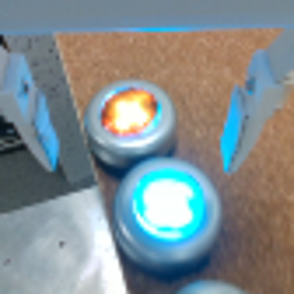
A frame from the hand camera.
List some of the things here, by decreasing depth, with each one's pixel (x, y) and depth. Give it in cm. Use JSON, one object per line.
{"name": "round silver canister", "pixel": [159, 138], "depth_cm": 25.6}
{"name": "round silver canister", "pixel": [155, 257], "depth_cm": 21.4}

